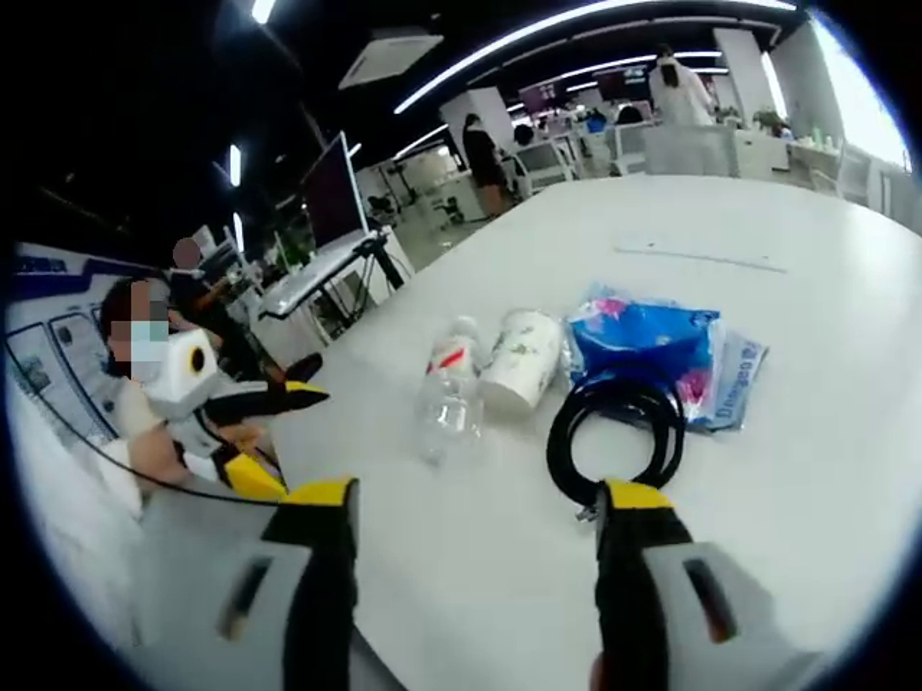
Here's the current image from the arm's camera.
Which way, right or left, should the view swing so the shot moves off the monitor located at column 332, row 187 and onto the white paper cup located at column 516, row 377?
(1) left
(2) right

2

Using a camera frame where z increases straight out from the lens, is the z value of the monitor located at column 332, row 187 smaller than that of the white paper cup located at column 516, row 377?
(1) no
(2) yes

1

If this photo were rotated 180 degrees, which would then sit nearer the top edge, the white paper cup located at column 516, row 377 or the monitor located at column 332, row 187?
(1) the monitor
(2) the white paper cup

2

Is the claim 'the monitor located at column 332, row 187 is nearer the camera than the white paper cup located at column 516, row 377' true?
(1) no
(2) yes

1

If the image is revealed gradually from the bottom up, which of the white paper cup located at column 516, row 377 or the monitor located at column 332, row 187 appears last?
(1) the white paper cup
(2) the monitor

2

If this photo were mirrored horizontally, which would appear on the left, the white paper cup located at column 516, row 377 or the monitor located at column 332, row 187?
(1) the white paper cup
(2) the monitor

1

